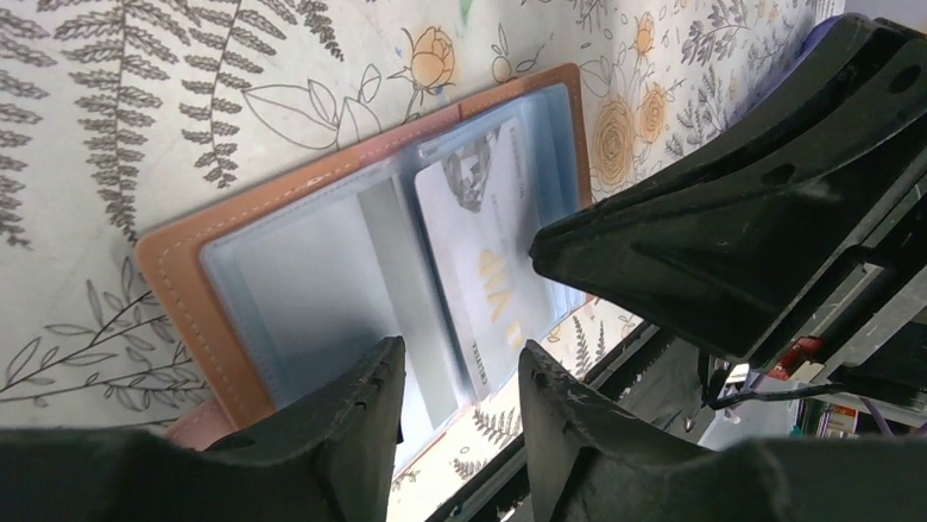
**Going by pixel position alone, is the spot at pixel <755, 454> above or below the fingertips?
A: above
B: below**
B

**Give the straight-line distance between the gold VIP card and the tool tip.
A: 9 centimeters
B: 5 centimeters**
B

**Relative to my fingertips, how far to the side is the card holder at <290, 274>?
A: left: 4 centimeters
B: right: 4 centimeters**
A

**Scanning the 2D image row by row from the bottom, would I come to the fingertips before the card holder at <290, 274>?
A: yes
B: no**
A

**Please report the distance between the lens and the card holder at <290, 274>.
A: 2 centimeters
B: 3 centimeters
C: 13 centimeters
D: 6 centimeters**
C

